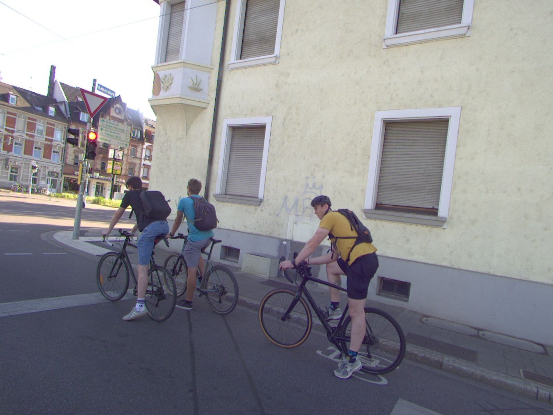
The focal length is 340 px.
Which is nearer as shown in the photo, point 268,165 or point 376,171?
point 376,171

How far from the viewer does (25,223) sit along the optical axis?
12.5 meters

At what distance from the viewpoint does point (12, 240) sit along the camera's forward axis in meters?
8.93

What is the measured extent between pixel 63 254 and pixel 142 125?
65938 mm

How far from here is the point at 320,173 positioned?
24.3 ft

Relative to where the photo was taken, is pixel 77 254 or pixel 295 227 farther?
pixel 77 254

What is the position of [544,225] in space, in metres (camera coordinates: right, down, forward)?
(4.22, 0.28, 5.29)

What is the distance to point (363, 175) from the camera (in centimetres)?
689

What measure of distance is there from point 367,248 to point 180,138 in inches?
301

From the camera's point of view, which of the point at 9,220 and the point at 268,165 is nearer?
the point at 268,165

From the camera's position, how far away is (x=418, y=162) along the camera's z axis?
21.3 feet

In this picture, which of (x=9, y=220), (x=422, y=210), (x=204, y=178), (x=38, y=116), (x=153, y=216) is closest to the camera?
(x=153, y=216)

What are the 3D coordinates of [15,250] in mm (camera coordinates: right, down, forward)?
(-5842, 924, 7734)

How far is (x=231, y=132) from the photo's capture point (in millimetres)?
9011

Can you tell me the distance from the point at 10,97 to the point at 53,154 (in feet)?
29.6

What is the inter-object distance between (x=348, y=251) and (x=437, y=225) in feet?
10.5

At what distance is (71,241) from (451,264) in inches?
387

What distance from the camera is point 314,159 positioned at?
7508 mm

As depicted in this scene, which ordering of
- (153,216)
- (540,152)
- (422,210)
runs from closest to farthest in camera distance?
(153,216) < (540,152) < (422,210)

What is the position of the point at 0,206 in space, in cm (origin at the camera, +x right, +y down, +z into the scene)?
(-1408, -2, 1765)

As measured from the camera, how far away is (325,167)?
736 cm

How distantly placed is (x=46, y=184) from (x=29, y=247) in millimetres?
54391

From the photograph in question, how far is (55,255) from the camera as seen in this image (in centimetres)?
778
